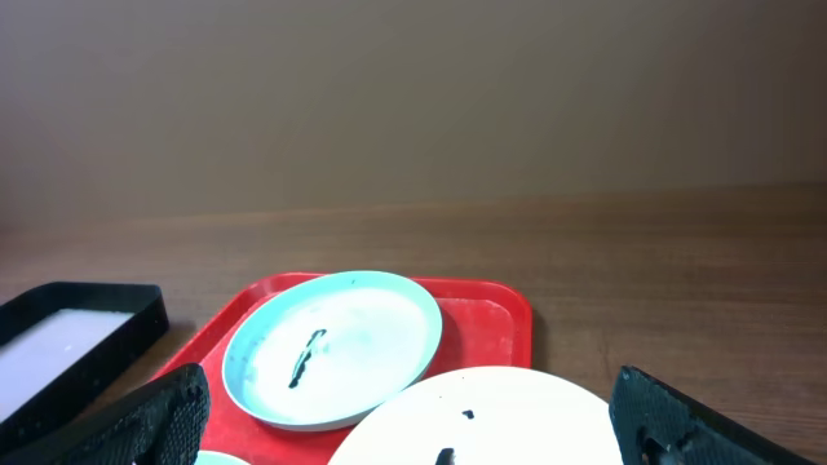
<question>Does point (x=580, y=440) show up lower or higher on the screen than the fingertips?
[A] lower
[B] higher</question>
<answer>[A]</answer>
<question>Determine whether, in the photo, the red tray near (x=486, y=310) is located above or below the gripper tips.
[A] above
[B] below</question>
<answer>[A]</answer>
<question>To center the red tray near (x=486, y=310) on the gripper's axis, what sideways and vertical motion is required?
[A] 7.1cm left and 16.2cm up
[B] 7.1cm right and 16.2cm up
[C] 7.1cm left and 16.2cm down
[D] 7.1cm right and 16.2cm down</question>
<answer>[D]</answer>
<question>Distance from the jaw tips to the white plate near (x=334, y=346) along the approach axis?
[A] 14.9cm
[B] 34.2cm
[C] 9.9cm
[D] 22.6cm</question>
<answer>[D]</answer>
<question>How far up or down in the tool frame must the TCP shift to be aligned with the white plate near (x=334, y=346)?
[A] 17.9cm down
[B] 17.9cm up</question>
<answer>[A]</answer>
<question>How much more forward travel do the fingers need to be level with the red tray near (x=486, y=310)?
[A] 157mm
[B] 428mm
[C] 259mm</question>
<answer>[C]</answer>
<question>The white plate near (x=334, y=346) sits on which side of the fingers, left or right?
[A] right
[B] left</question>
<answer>[B]</answer>
